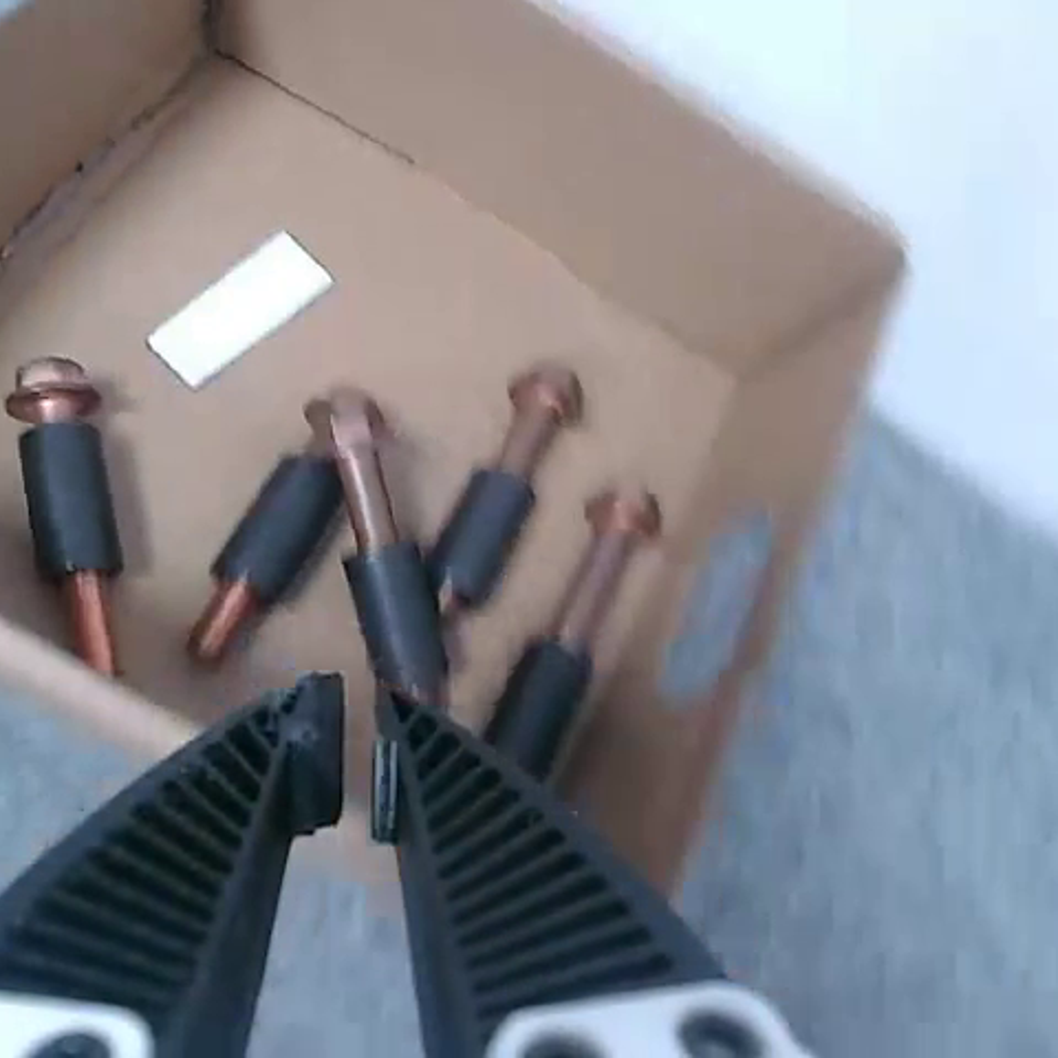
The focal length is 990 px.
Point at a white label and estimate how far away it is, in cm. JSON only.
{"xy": [276, 281], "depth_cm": 26.0}
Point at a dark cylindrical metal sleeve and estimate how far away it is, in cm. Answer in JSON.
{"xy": [60, 452], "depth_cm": 22.0}
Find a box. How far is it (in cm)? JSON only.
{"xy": [512, 199], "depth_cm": 27.5}
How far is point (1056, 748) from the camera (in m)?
0.28
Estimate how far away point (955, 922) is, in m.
0.26
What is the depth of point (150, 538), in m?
0.23
